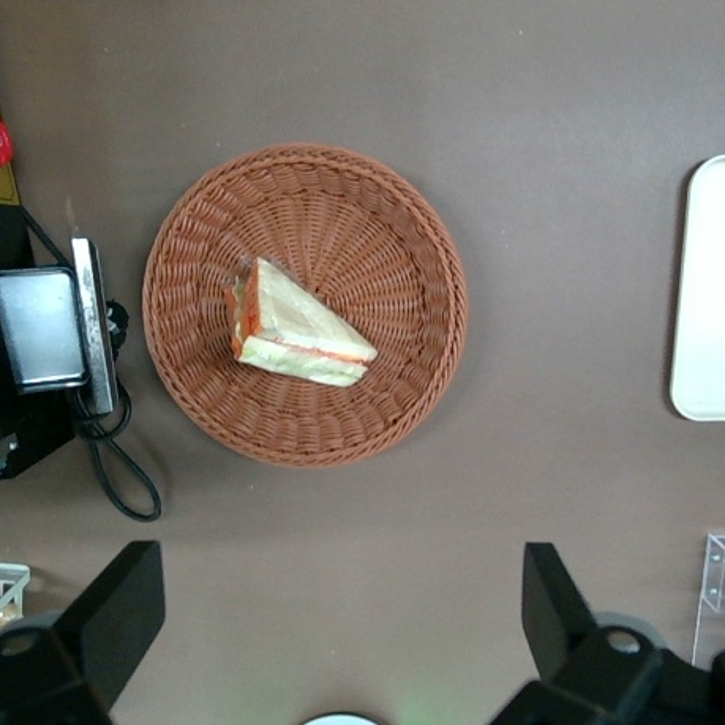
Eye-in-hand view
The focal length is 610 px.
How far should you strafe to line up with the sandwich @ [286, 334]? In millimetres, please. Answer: left 73 millimetres
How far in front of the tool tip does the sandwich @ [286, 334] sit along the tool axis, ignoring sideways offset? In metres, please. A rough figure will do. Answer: 0.34 metres
